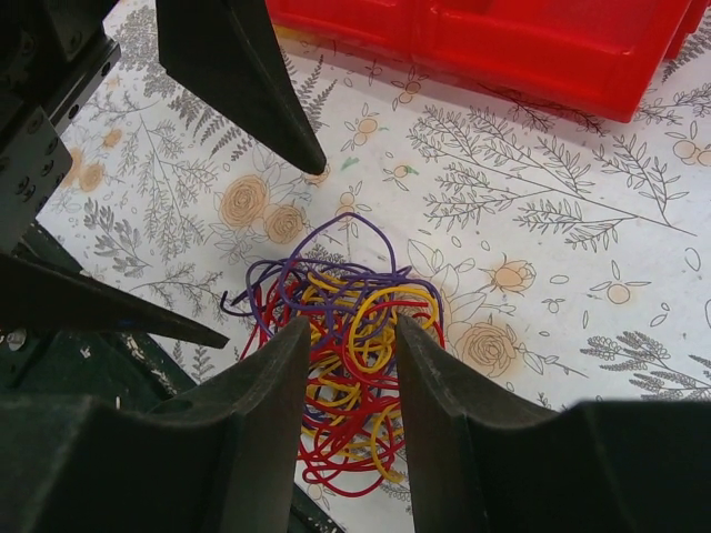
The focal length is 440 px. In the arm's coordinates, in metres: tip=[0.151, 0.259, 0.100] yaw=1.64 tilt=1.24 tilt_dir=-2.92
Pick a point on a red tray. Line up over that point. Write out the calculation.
Red tray: at (589, 56)
Where the gripper would land: (420, 360)
Gap right in the picture ≈ 0.096 m
Gap up in the picture ≈ 0.124 m
Picture right, in the arm's axes = (cos(yaw), sin(yaw)) = (cos(1.64), sin(1.64)) = (-0.069, 0.998)
Picture up, in the arm's axes = (-sin(yaw), cos(yaw)) = (-0.998, -0.069)
Move = gap right × picture right + gap up × picture up = 0.096 × (-0.069, 0.998) + 0.124 × (-0.998, -0.069) = (-0.130, 0.087) m
New position = tip + move = (0.151, 0.259) + (-0.130, 0.087) = (0.021, 0.346) m
Length of the move = √((-0.130)² + 0.087²) = 0.156 m
Lined up before the move (within 0.02 m)? 0.156 ≥ 0.02, so no
